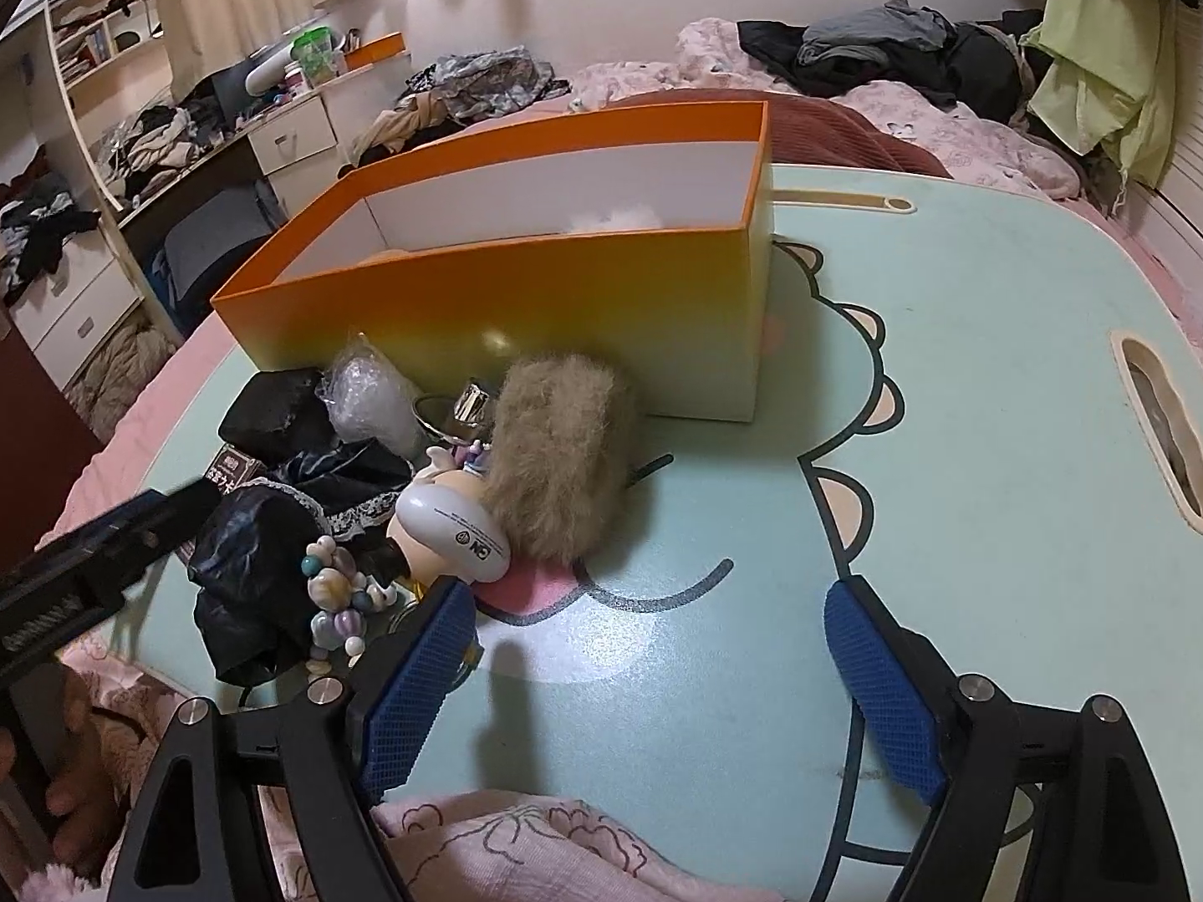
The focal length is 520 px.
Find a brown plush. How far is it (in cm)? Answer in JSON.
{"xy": [563, 435], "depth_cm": 12.2}
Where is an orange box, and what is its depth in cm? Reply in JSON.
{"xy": [373, 262], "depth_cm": 13.3}
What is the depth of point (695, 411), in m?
0.16
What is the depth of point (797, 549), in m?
0.13
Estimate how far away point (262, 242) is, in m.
1.23
